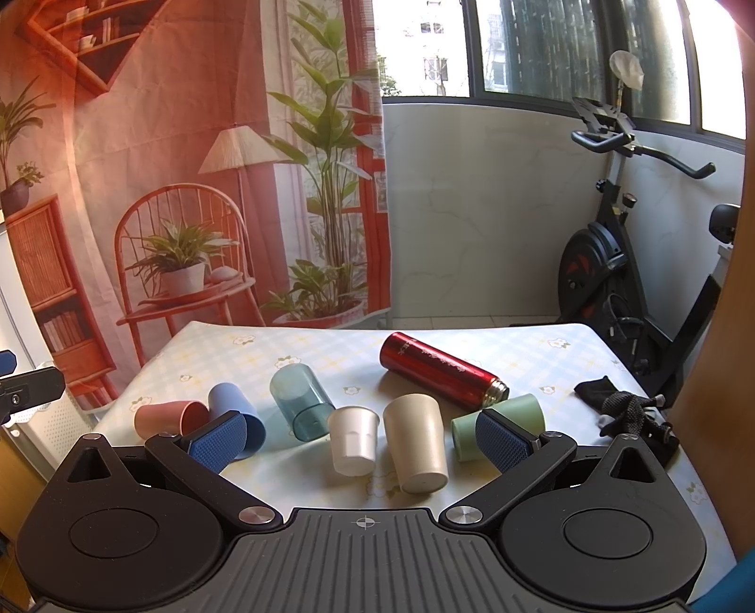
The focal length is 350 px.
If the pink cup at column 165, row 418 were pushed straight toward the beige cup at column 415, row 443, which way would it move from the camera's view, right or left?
right
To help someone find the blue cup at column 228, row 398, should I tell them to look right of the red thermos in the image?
no
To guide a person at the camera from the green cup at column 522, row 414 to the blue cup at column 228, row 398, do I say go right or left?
left
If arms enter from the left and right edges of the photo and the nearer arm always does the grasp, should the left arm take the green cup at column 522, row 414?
no
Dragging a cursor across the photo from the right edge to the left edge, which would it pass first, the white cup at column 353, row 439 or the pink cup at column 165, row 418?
the white cup
